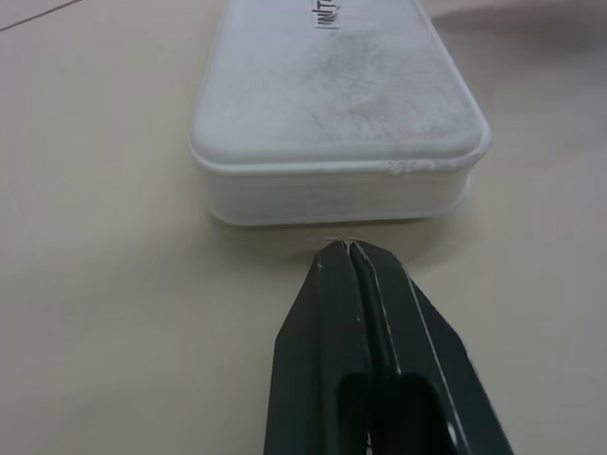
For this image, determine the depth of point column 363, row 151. Approximately 9.2 centimeters.
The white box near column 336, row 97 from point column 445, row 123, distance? It comes to 2.8 centimeters.
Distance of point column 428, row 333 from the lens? Its depth is about 6.2 centimeters.
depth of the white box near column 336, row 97 Maybe 10.1 centimeters.
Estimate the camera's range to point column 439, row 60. Approximately 10.6 centimeters.
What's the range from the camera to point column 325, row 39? It's roughly 11.8 centimeters from the lens.
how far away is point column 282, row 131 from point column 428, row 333 I get 5.7 centimeters.
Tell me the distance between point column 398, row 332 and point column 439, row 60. Straight line: 8.1 centimeters.
